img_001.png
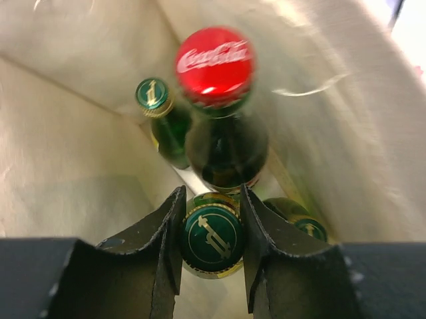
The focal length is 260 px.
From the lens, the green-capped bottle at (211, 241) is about 11.2 centimeters away.
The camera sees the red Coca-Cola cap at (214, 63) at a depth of 8.4 centimeters.
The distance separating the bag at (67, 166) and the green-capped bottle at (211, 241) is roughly 13.5 centimeters.
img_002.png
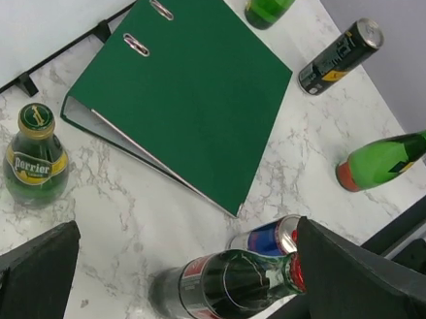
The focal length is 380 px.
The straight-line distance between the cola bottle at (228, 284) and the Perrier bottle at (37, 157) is 20.2 centimeters.
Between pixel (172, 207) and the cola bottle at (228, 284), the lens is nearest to the cola bottle at (228, 284).
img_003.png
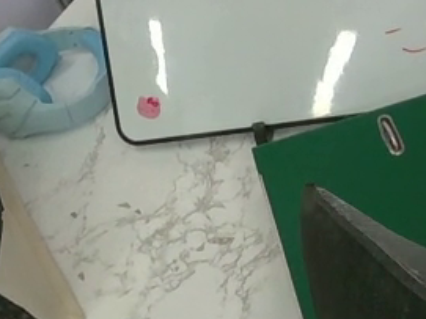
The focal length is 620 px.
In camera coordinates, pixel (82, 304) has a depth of 60.3 centimeters.
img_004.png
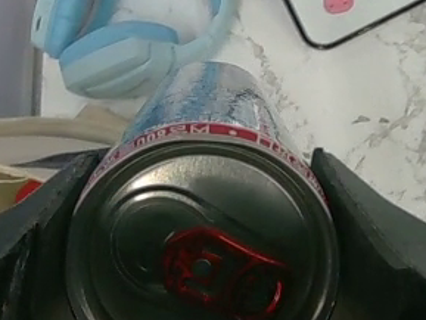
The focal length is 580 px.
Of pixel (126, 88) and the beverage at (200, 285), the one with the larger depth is pixel (126, 88).
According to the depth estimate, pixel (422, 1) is 52.6 centimeters from the camera.
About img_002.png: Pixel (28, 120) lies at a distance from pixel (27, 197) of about 12.4 centimeters.
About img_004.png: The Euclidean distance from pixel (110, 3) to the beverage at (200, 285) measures 56.8 centimeters.
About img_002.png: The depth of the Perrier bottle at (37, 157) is 33.4 centimeters.
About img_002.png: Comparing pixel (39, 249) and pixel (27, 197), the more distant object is pixel (27, 197).
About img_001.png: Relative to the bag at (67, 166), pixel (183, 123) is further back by 4.0 centimeters.
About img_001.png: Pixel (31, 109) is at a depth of 16.0 centimeters.
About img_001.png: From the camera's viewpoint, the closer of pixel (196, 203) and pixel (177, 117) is pixel (196, 203).
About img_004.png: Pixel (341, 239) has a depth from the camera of 11.1 centimeters.
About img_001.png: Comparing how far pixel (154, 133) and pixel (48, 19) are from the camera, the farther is pixel (154, 133).
